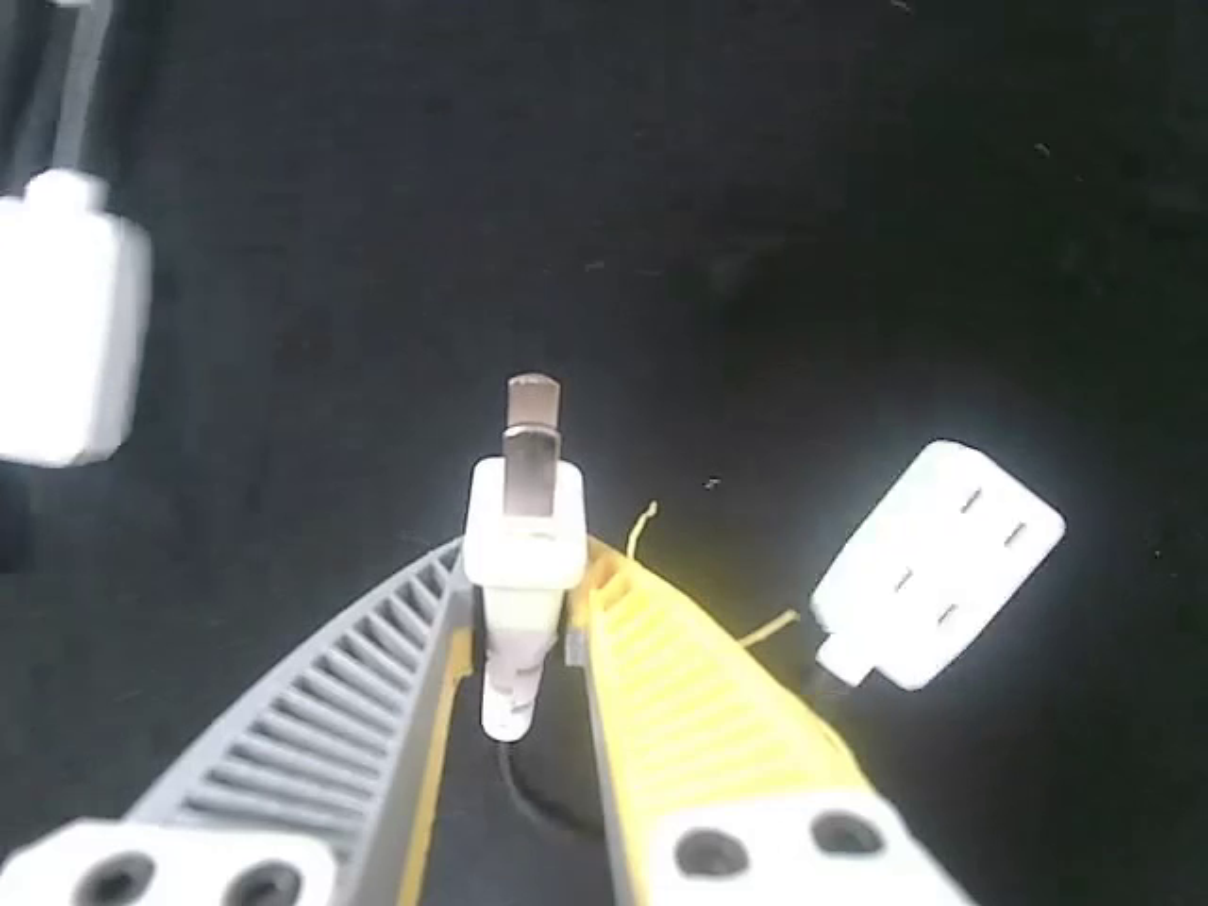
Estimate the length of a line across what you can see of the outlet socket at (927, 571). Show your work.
True span ≈ 5.9 cm
Edge pixels: (838, 679), (1008, 474)
Span in the image = √((1008 - 838)² + (679 - 474)²) = 266 px
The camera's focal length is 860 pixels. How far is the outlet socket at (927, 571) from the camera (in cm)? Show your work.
Depth = focal length × true span / span in the image = 860 × 5.9 / 266 = 19.1 cm
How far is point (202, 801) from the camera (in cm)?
7.9
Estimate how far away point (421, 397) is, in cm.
19.9
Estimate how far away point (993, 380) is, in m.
0.198
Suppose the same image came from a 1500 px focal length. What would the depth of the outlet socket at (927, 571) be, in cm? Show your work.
Depth = focal length × true span / span in the image = 1500 × 5.9 / 266 = 33.3 cm
